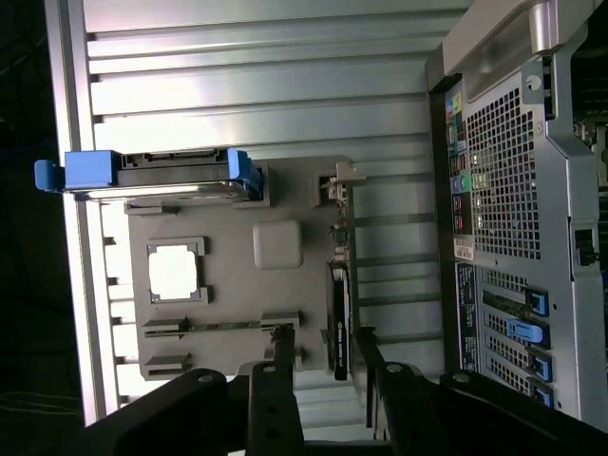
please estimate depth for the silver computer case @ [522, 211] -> 244 millimetres.
